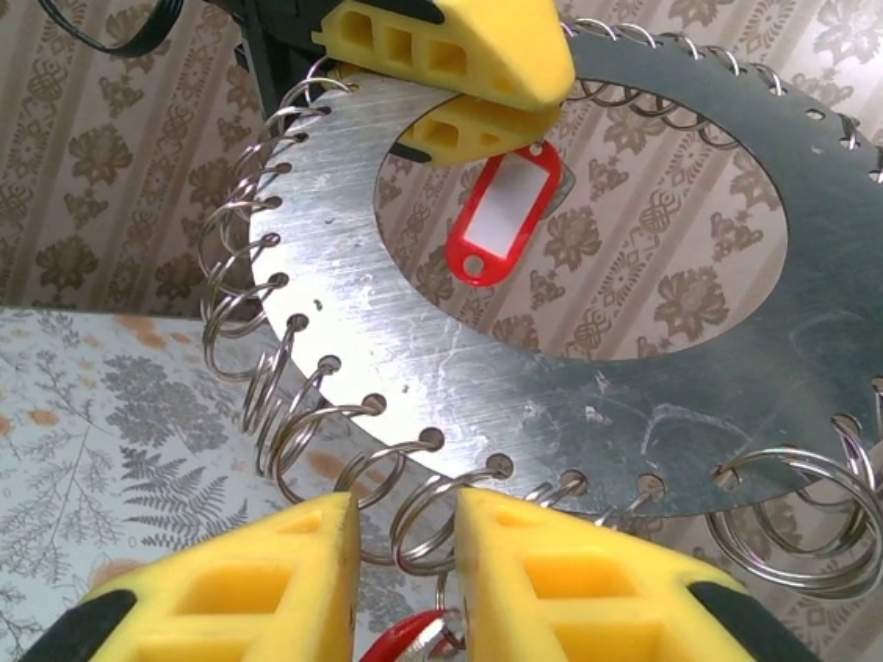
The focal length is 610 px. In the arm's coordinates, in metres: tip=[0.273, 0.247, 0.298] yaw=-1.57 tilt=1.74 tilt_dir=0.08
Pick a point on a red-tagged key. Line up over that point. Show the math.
Red-tagged key: at (500, 216)
Where the gripper would land: (410, 518)
Gap right in the image ~ 0.012 m
Gap up in the image ~ 0.095 m
Image right, in the arm's axes = (cos(yaw), sin(yaw)) = (cos(-1.57), sin(-1.57)) = (0.001, -1.000)
Image up, in the arm's axes = (-sin(yaw), cos(yaw)) = (1.000, 0.001)
Move = gap right * image right + gap up * image up = 0.012 * (0.001, -1.000) + 0.095 * (1.000, 0.001) = (0.095, -0.012) m
New position = tip + move = (0.273, 0.247) + (0.095, -0.012) = (0.368, 0.235) m
Length of the move = sqrt(0.095**2 + (-0.012)**2) = 0.096 m
Lined up before the move (within 0.02 m)? 0.096 >= 0.02, so no
